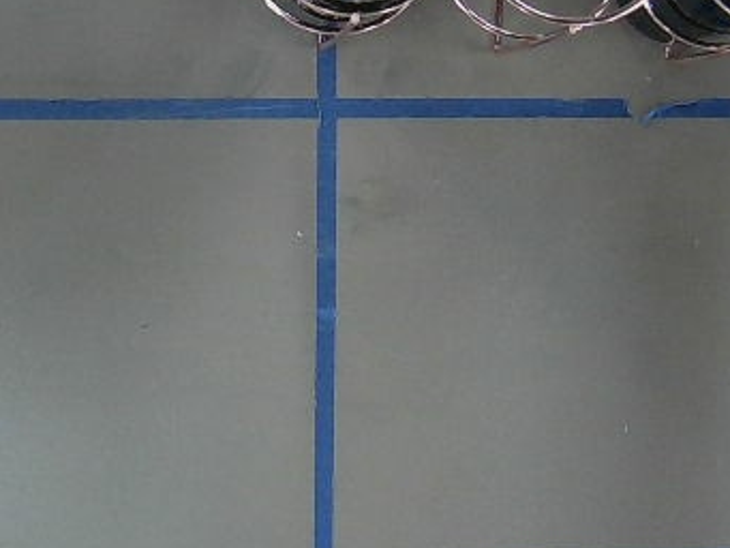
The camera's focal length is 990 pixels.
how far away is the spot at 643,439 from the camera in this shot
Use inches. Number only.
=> 21.0
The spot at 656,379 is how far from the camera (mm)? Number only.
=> 531
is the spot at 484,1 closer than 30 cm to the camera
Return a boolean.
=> false
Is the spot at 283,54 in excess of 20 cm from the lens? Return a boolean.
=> true
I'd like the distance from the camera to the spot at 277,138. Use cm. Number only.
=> 49.1
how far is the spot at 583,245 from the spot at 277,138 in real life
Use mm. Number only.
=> 166
